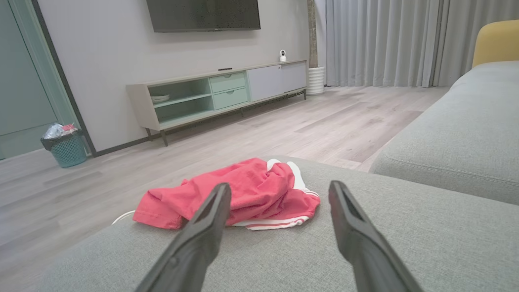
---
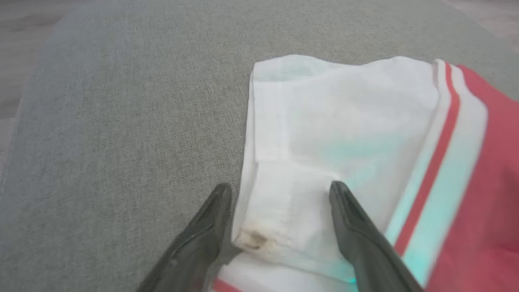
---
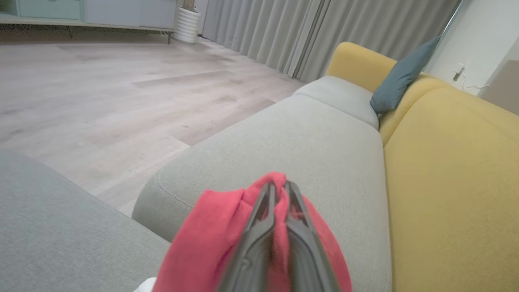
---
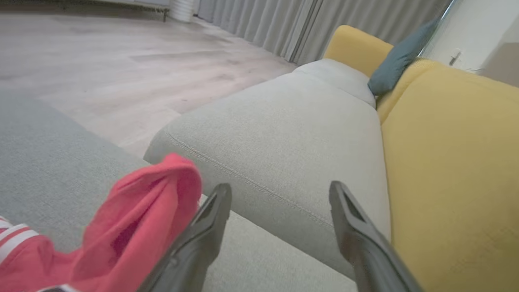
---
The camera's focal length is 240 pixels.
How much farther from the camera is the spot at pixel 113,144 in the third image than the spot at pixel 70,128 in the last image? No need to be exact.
2 ft.
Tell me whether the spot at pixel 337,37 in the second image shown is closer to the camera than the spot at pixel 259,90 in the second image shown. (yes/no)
No.
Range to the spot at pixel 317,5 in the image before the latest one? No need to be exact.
10 ft.
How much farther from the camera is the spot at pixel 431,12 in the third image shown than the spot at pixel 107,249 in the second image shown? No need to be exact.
8 ft.
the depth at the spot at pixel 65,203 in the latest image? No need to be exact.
1 ft.
